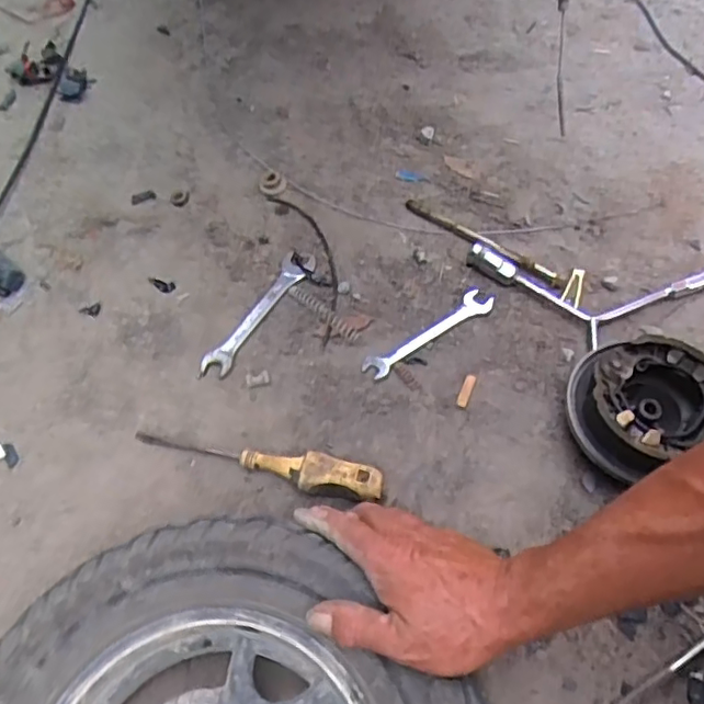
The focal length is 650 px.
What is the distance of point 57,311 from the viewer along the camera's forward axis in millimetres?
654

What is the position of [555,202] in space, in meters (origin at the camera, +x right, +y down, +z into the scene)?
(0.220, -0.162, 0.703)

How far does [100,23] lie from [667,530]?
970 millimetres

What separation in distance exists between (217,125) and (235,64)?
0.420 feet

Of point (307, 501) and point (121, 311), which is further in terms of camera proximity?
point (121, 311)

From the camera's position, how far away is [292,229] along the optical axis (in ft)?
2.284

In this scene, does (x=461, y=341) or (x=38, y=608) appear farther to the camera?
(x=461, y=341)

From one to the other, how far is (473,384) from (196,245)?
1.067 ft

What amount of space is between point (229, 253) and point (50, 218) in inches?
8.36

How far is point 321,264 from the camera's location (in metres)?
0.668

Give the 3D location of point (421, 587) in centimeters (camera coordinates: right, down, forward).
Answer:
(4.2, 14.3, 39.5)

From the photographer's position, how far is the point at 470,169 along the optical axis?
729 millimetres

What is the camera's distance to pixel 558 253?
66.8 cm

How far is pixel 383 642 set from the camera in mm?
387

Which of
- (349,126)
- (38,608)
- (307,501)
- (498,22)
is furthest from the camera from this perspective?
(498,22)

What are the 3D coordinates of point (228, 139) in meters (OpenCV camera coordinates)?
(-0.147, -0.252, 0.773)

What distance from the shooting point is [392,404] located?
57.5cm

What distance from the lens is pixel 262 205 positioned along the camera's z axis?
71.5cm

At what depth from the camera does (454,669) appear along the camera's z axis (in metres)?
0.382

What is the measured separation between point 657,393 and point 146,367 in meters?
0.454

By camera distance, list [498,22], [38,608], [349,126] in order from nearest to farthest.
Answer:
[38,608], [349,126], [498,22]

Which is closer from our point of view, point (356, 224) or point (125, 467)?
point (125, 467)

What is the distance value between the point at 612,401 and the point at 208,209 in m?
0.461
